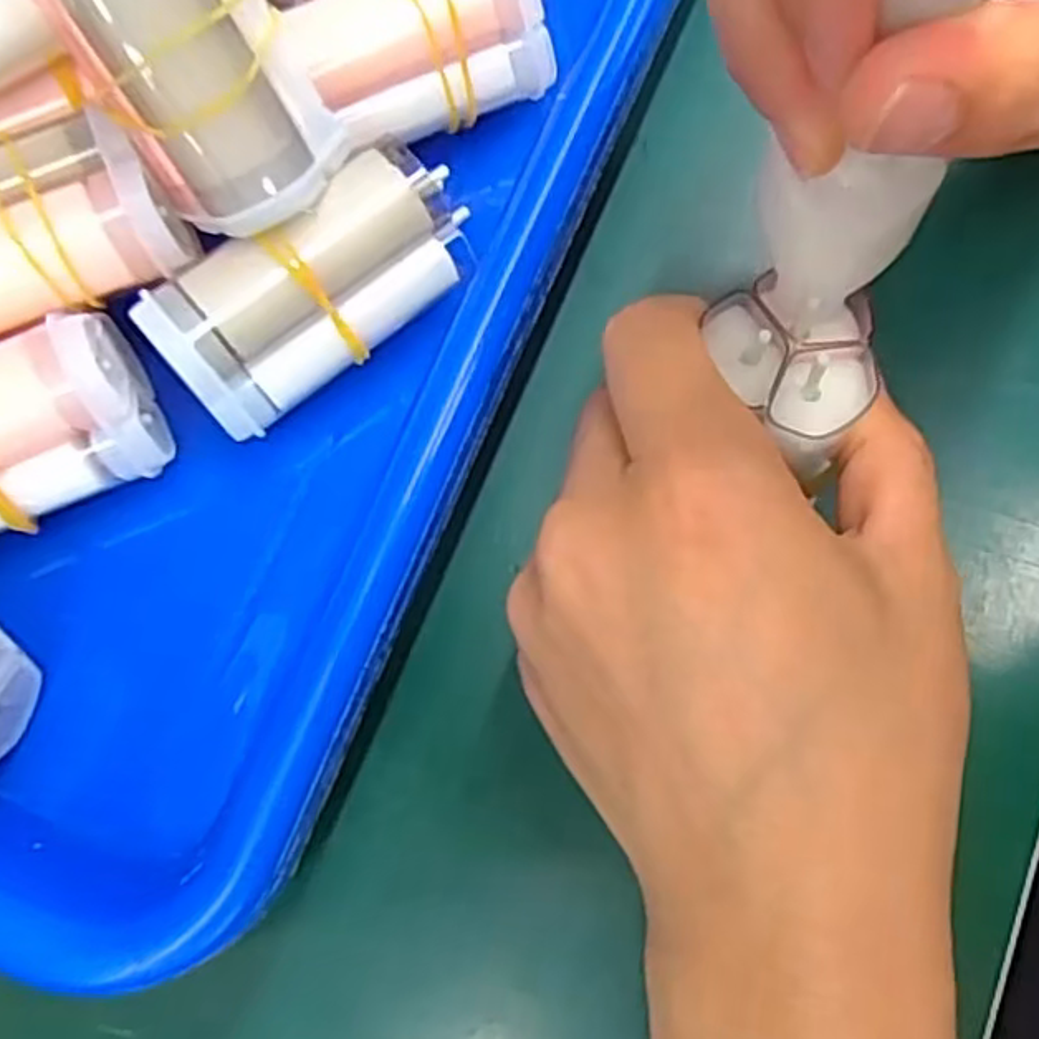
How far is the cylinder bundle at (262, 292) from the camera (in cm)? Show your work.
Endpoints: (178, 374), (447, 170)
Actual size ≈ 7.1 cm
Apparent size = √((447 − 178)² + (374 − 170)²) = 338 px
Focal length ≈ 990 px
Depth = focal length × actual size ÷ apparent size = 990 × 7.1 ÷ 338 = 20.8 cm
